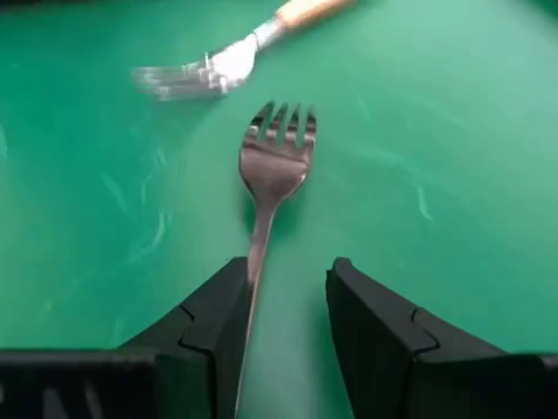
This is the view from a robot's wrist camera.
**Question:** Give the range difference of the point at (422, 147) relative to the point at (208, 222). Answer in cm.
**Answer:** 2.6 cm

**Question:** what is distance of the point at (36, 336) to the camera
Answer in cm.
**Answer:** 9.4 cm

**Question:** What is the distance between the camera and the point at (349, 213) (cm)?
**Answer:** 12.6 cm

**Question:** please estimate depth for the point at (328, 157)
Answer in cm.
**Answer:** 13.9 cm

**Question:** Tell me the distance between the camera and the point at (265, 303). Answer in cm.
**Answer:** 10.7 cm

**Question:** What's the range from the camera to the point at (510, 76) (cm)?
**Answer:** 17.3 cm

**Question:** what's the real distance the point at (36, 336) to the point at (510, 76)
Answer in cm.
**Answer:** 20.6 cm

